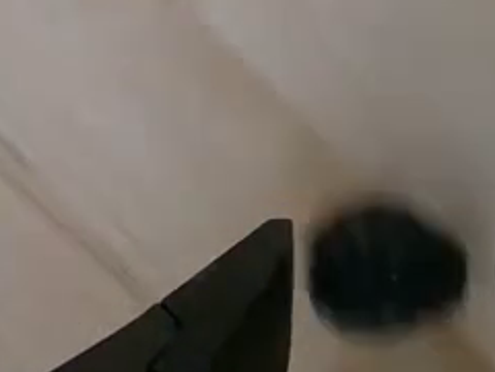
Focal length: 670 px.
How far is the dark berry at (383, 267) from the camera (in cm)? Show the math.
True span ≈ 2.8 cm
Edge pixels: (308, 267), (467, 267)
Span in pixels = 467 - 308 = 159 px
Depth = focal length × true span / span in pixels = 670 × 2.8 / 159 = 11.8 cm
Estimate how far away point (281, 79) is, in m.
0.124
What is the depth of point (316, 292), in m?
0.115
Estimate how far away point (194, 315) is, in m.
0.071
